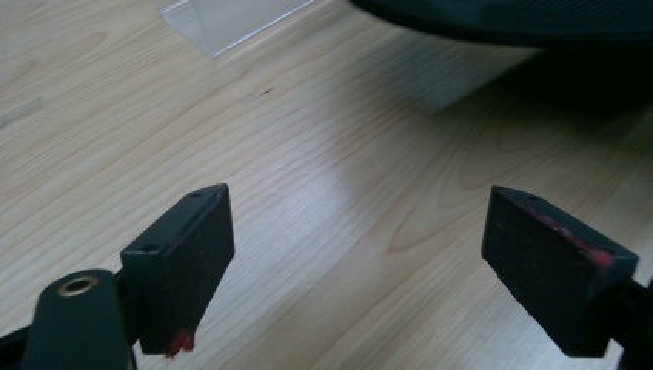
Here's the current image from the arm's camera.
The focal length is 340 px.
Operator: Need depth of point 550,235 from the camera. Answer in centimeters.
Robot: 7.6 cm.
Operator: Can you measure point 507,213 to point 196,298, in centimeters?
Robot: 8.3 cm.
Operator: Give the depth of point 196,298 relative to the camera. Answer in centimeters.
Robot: 8.0 cm.
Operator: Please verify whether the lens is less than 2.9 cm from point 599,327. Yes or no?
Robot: No.
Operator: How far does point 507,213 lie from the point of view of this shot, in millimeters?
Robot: 90 mm.
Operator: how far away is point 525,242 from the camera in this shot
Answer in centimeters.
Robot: 8.3 cm.
